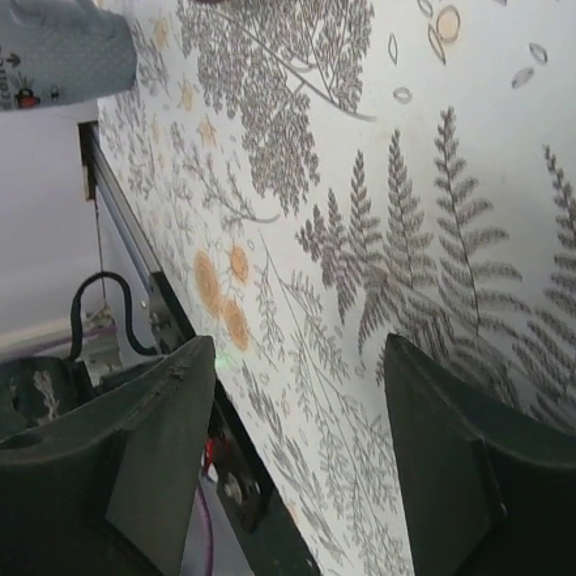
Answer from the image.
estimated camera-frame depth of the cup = 29.5 cm
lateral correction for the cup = Left: 14.9 cm
